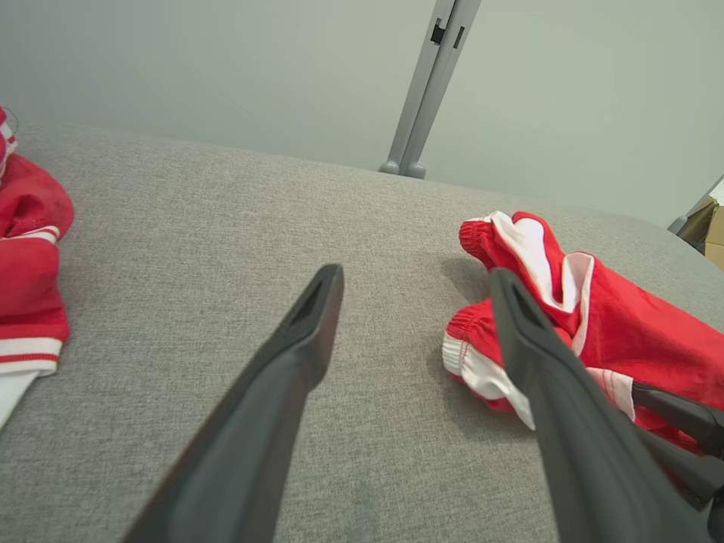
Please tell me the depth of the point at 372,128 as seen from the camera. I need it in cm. 63.5
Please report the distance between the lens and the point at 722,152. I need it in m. 0.769
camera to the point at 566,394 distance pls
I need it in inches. 2.7
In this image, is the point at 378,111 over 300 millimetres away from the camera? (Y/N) Y
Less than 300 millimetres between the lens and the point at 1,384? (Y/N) Y
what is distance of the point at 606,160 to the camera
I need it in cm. 74.7
